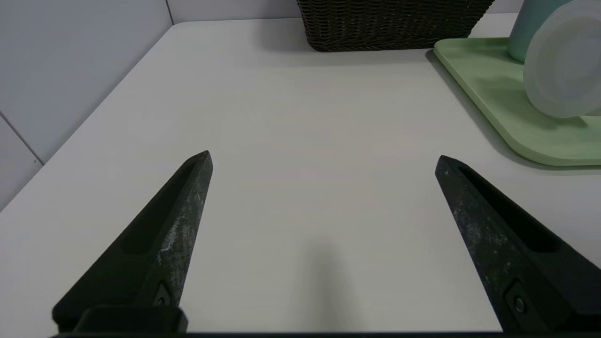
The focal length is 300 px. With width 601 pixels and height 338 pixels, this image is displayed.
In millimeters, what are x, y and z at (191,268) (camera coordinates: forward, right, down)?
(196, -71, 64)

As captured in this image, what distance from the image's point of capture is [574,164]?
0.25 metres

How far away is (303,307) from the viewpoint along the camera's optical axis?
0.18 m

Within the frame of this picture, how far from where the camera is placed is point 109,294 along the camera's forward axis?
63mm

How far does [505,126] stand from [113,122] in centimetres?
39.5

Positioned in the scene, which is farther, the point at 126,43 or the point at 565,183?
the point at 126,43

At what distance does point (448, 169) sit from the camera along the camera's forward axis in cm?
11.7

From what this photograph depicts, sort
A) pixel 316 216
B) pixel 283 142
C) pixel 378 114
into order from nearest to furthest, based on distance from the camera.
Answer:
pixel 316 216 < pixel 283 142 < pixel 378 114

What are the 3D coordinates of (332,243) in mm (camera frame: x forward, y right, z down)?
(206, 22, 50)

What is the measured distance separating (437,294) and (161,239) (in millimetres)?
165

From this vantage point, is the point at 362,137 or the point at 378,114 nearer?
the point at 362,137

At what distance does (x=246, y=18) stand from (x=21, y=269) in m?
0.52

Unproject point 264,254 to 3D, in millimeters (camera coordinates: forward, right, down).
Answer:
(202, -24, 56)

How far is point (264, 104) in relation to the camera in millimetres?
344

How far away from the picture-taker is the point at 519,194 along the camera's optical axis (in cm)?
23.3

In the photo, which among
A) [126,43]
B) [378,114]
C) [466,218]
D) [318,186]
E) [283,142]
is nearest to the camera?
[466,218]

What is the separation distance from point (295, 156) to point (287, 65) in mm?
195

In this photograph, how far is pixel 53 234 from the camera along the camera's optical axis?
21.9 cm

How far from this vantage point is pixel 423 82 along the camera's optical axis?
0.37 m

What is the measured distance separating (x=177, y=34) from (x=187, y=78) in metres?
0.19

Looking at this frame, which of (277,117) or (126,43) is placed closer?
(277,117)

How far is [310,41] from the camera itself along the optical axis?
0.44 m

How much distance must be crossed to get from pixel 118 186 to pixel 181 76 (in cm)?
20.5
